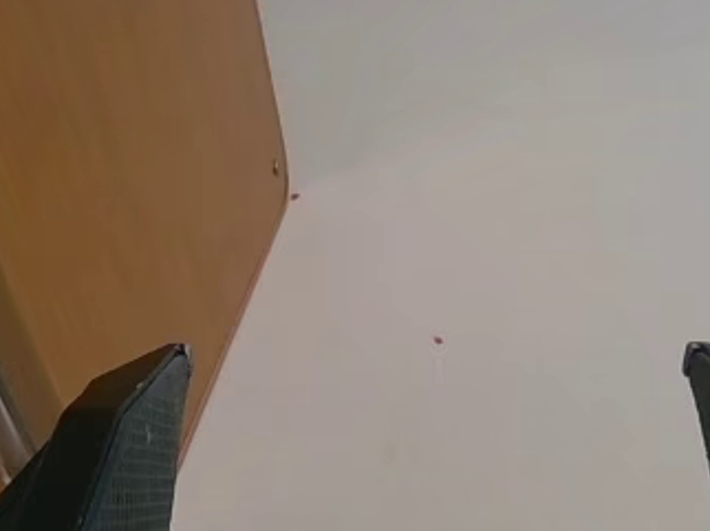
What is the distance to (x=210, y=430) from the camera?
0.215 m

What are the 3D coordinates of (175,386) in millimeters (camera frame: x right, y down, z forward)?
(-21, 14, 102)

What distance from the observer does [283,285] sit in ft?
0.859

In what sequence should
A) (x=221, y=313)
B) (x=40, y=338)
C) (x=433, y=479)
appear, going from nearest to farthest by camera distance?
(x=40, y=338), (x=433, y=479), (x=221, y=313)

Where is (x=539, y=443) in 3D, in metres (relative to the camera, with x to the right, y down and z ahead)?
(0.043, 0.042, 0.200)

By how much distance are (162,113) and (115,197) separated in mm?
34

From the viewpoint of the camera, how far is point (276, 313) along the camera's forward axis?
0.823 ft

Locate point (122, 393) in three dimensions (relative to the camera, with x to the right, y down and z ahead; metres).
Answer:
(-0.024, 0.013, 0.089)

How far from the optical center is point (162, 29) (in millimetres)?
216

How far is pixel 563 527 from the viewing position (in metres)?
0.179

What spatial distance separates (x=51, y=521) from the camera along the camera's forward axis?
72mm

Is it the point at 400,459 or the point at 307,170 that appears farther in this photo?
the point at 307,170

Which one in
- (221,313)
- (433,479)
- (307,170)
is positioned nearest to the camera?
(433,479)

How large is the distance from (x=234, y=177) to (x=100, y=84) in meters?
0.076

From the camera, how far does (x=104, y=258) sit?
182 millimetres

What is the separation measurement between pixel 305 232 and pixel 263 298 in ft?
0.114

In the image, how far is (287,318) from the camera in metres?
0.248

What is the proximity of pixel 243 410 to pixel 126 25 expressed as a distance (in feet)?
0.312

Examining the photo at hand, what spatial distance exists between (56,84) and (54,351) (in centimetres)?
5.0

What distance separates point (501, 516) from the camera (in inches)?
7.26

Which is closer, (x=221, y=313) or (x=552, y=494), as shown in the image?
(x=552, y=494)

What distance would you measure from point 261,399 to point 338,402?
20mm
